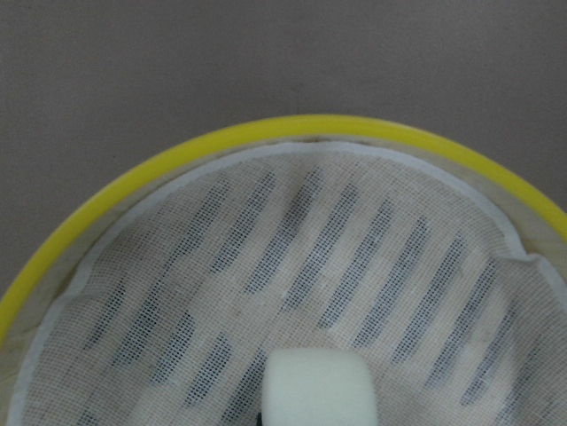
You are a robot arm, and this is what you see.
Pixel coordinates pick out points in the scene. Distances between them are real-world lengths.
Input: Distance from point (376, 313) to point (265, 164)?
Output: About 0.072 m apart.
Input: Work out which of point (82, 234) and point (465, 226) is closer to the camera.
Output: Closer: point (82, 234)
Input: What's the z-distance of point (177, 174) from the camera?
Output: Point (177, 174) sits about 0.137 m away.
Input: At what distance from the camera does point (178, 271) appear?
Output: I'd say 0.157 m.
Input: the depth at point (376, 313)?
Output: About 0.160 m.
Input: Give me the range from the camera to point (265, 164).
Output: About 0.150 m.
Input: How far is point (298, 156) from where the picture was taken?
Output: Approximately 0.148 m.
